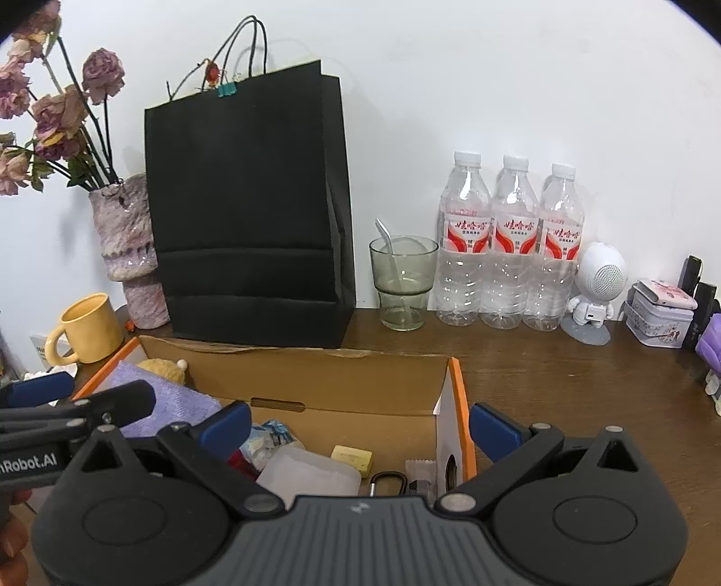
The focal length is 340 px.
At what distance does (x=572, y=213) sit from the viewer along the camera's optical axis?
339mm

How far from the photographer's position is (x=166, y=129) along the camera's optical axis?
307mm

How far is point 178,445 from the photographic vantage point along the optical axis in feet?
0.241

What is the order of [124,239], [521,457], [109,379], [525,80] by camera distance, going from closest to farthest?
1. [521,457]
2. [109,379]
3. [525,80]
4. [124,239]

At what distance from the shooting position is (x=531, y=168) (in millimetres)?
363

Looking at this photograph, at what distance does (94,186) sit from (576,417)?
670 millimetres

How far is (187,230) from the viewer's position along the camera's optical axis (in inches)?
14.42

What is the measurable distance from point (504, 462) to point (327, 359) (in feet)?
0.733

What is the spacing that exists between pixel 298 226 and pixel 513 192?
0.846ft

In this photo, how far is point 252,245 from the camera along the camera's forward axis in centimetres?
36.4

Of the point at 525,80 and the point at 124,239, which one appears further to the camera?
the point at 124,239

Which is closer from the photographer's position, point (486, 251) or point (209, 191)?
point (209, 191)

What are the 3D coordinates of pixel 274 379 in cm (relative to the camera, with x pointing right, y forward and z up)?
(-8.2, 30.6, -5.2)

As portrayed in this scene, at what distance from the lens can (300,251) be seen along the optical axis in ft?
1.160

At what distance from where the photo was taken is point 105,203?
345 millimetres

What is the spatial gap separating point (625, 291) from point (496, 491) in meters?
0.545

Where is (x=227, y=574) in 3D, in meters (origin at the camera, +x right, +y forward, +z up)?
(-0.020, 0.036, -0.037)

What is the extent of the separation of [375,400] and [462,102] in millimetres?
366

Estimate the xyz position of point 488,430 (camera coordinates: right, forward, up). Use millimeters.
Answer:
(48, 115, -39)

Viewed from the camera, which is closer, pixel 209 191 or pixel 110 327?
pixel 209 191

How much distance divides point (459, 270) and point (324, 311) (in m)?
0.175

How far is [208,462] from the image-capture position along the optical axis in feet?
0.222

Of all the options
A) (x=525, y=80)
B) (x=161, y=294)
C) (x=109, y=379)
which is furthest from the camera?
(x=161, y=294)
